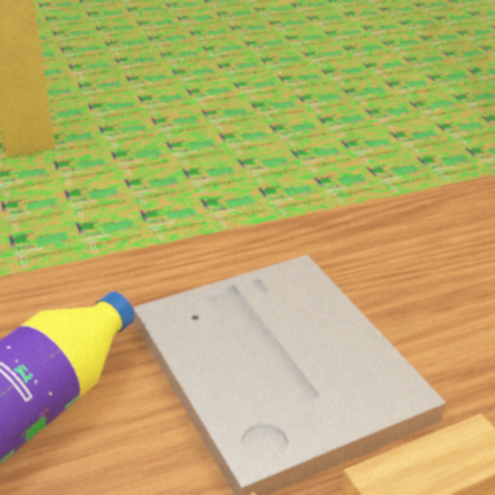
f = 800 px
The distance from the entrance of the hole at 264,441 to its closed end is 5 millimetres.
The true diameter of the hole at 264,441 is 31 millimetres.
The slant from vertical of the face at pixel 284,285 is 90°.
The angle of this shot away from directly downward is 54°.
